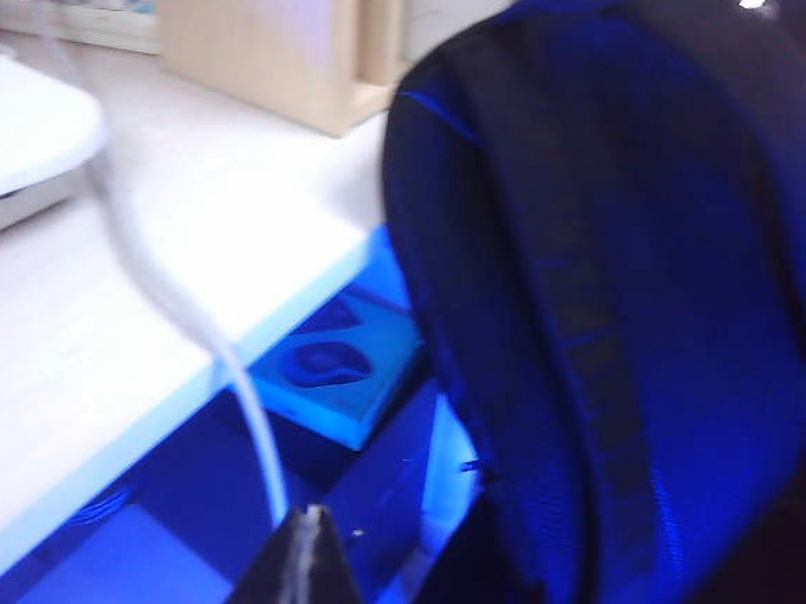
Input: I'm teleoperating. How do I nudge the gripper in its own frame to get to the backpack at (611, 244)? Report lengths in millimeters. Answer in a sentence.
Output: It's 159 mm to the right, 101 mm down and 299 mm forward.
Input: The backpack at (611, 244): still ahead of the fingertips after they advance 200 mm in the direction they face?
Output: Yes
